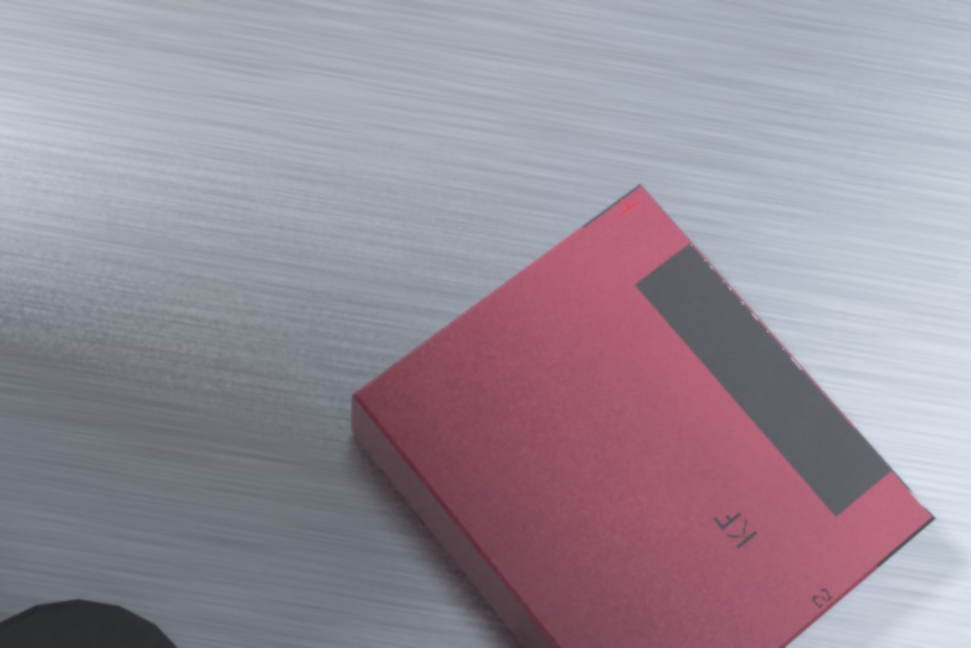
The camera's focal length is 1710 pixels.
Measured from the camera, the box at <634, 452> is 32.6 cm away.
The picture puts the point at <886, 99> at a depth of 38.6 cm.
The range from the camera to the point at <669, 467> is 32.6 cm.
The depth of the point at <90, 399> is 34.9 cm.
Along the camera's viewing axis, the point at <537, 83> is 38.1 cm out.
The picture puts the point at <340, 382> at a depth of 35.4 cm.
From the lens, the point at <162, 91> is about 37.3 cm away.
